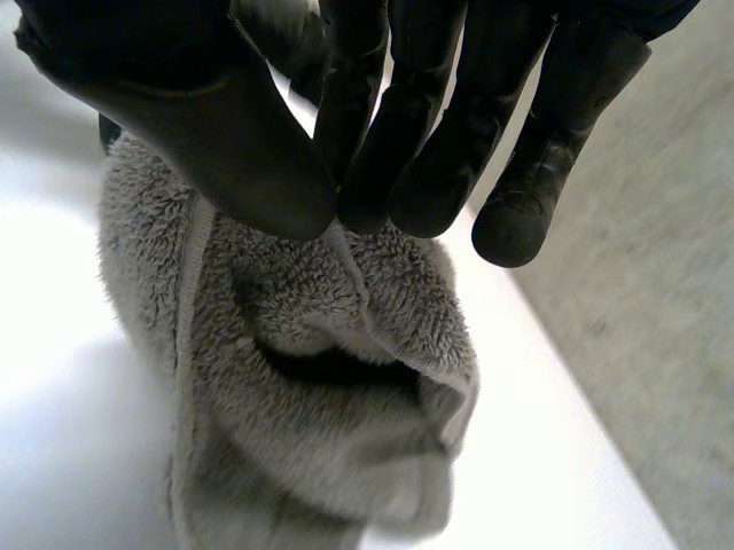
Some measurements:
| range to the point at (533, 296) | 0.72 metres |
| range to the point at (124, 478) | 0.21 metres |
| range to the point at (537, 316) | 0.72 metres |
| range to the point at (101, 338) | 0.24 metres |
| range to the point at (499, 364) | 0.54 metres |
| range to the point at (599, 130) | 0.66 metres |
